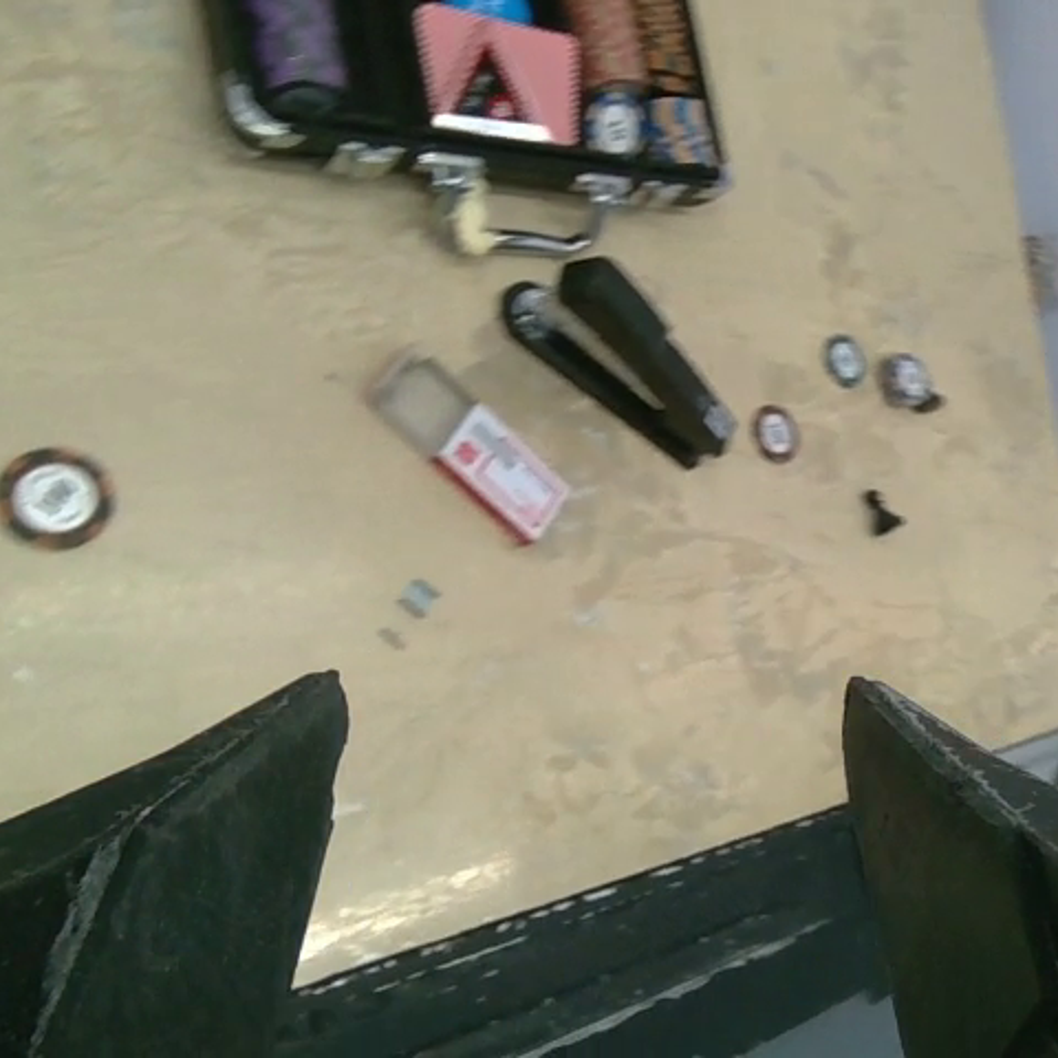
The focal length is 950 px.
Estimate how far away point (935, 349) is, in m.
0.77
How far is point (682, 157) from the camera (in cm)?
55.4
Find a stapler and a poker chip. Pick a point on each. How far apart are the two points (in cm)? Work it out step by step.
Stapler: at (666, 402), depth ≈ 52.8 cm
Poker chip: at (49, 486), depth ≈ 36.3 cm
Difference across the image ≈ 24.9 cm
Depth difference = 52.8 - 36.3 = 16.5 cm
Total distance = √(difference across the image² + depth difference²) = √(24.9² + 16.5²) = 29.9 cm
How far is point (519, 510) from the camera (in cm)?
48.0
